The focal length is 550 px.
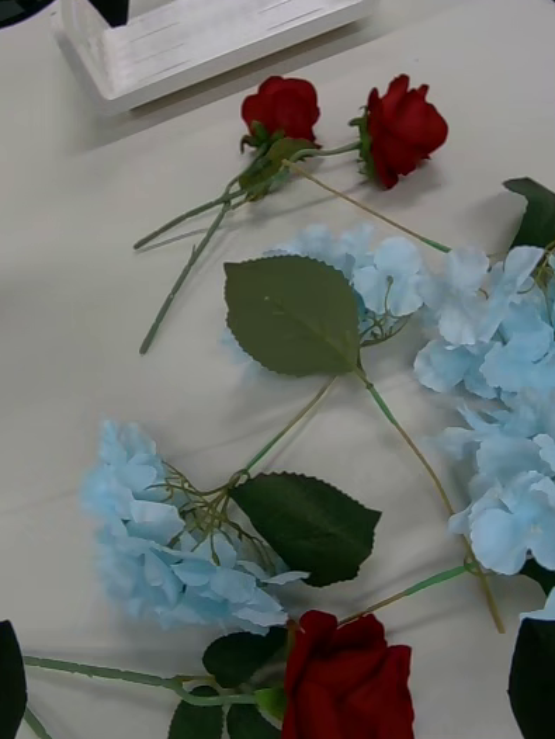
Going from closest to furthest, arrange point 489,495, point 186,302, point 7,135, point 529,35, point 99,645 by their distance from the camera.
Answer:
point 489,495
point 99,645
point 186,302
point 529,35
point 7,135

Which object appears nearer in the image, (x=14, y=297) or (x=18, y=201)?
(x=14, y=297)

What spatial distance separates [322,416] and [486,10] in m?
0.529

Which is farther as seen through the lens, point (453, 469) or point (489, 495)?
point (453, 469)

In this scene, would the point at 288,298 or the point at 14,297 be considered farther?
the point at 14,297

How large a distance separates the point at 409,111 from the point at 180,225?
0.242m

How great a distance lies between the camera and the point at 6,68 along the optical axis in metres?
0.831

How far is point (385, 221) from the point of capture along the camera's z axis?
0.504 metres

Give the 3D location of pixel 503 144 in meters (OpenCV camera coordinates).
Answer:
(0.211, -0.211, 0.519)

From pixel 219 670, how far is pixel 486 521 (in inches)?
7.35

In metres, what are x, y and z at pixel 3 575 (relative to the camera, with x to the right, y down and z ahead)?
(-0.210, 0.158, 0.413)

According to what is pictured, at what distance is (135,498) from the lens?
1.120ft

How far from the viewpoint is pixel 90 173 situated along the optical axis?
0.643m

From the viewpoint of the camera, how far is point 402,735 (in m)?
0.267

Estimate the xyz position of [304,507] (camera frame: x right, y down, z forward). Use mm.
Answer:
(16, 82, 330)

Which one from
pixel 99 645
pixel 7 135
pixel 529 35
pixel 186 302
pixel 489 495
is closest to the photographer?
pixel 489 495

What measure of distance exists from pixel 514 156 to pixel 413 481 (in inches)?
12.72

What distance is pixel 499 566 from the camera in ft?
0.828

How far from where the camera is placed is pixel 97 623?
0.379 m

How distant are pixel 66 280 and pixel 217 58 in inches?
12.47

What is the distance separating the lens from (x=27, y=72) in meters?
0.807

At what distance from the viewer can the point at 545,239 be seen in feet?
1.382

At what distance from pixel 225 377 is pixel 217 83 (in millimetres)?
423
